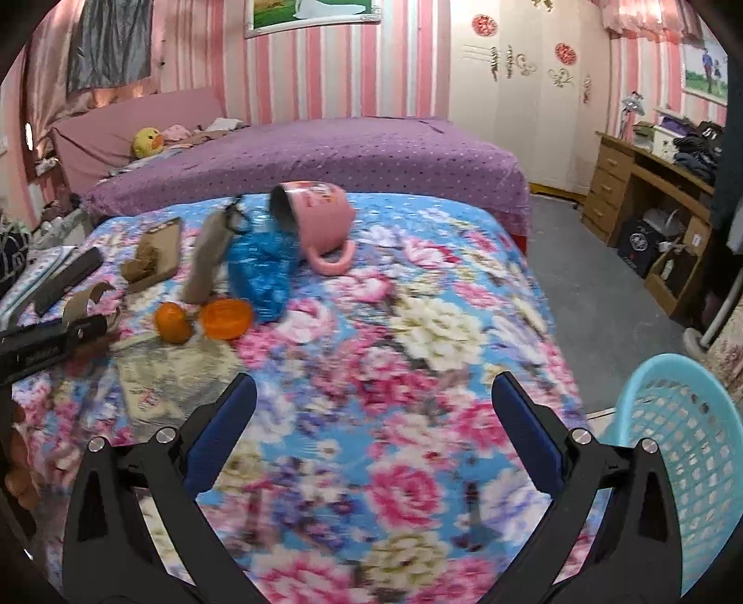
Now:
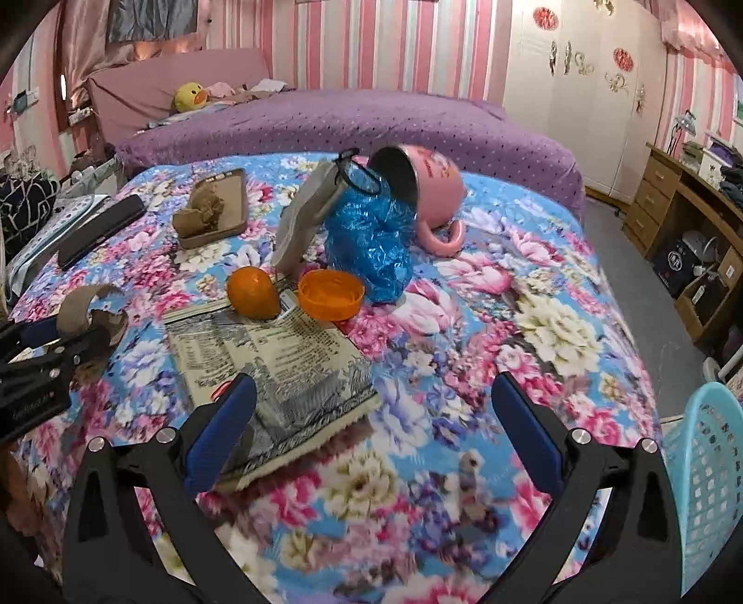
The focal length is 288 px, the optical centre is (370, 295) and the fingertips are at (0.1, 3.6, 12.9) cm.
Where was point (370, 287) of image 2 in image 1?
[256, 310]
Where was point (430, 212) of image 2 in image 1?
[314, 238]
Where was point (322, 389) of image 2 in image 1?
[210, 390]
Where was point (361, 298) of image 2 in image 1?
[246, 319]
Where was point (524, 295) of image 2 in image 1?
[400, 300]
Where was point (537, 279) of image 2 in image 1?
[422, 282]
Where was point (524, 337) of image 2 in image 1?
[394, 337]
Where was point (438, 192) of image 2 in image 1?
[319, 219]
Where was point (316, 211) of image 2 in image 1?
[215, 252]
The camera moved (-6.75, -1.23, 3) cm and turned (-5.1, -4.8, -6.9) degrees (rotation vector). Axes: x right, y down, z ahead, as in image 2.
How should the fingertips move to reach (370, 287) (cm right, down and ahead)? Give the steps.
Match in image 1: (256, 310)
Lens distortion: too large to triangulate
Depth by eye ≈ 17.9 cm
Right of the camera = (x − centre x) × depth / focal length = (370 − 370) × 17.9 / 288 = 0.0 cm
Down from the camera = (y − centre y) × depth / focal length = (287 − 295) × 17.9 / 288 = -0.5 cm
Offset = (right, down, depth) − fingertips = (0.0, -0.5, 17.9) − (0.1, 3.6, 12.9) = (-0.1, -4.1, 5.0) cm
Between the fingers? no
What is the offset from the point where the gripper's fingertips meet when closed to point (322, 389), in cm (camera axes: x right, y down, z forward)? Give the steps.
Match in image 1: (210, 390)
Lens distortion: too large to triangulate
Depth by eye ≈ 13.0 cm
Right of the camera ≈ -2.3 cm
Down from the camera ≈ 4.5 cm
Offset = (right, down, depth) − fingertips = (-2.3, 4.5, 13.0) − (0.1, 3.6, 12.9) = (-2.4, 0.9, 0.1) cm
Between the fingers? maybe
